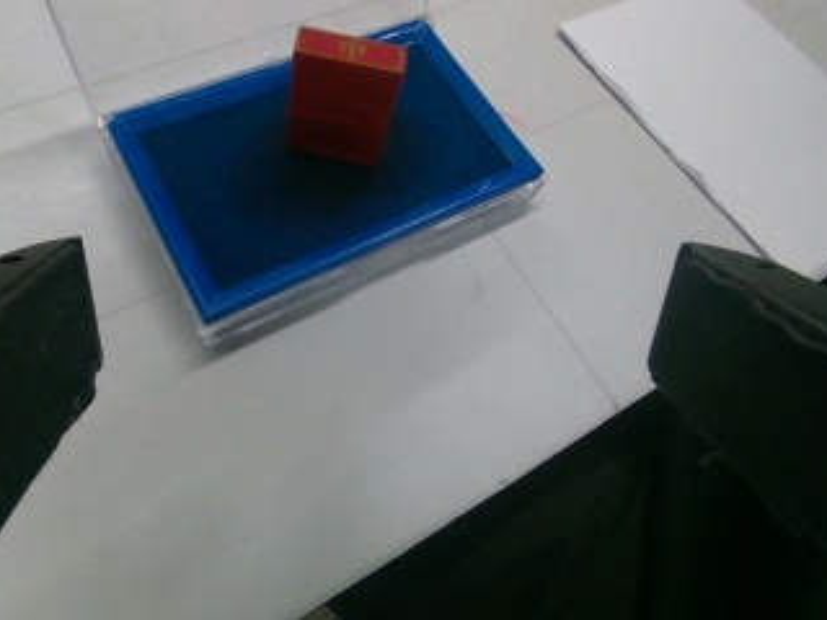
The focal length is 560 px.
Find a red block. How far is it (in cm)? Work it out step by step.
Position in the image: (350, 68)
Edge pixels: (292, 87), (394, 107)
Size in the image = √((394 - 292)² + (107 - 87)²) = 104 px
Physical size ≈ 3.1 cm
Depth = focal length · physical size / size in the image = 560 · 3.1 / 104 = 16.7 cm
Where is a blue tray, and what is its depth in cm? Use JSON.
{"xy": [270, 215], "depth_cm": 18.4}
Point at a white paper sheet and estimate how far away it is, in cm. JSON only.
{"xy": [753, 120], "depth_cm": 24.8}
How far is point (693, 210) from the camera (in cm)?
22.5
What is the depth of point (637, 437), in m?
0.185
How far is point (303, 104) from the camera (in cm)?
17.4
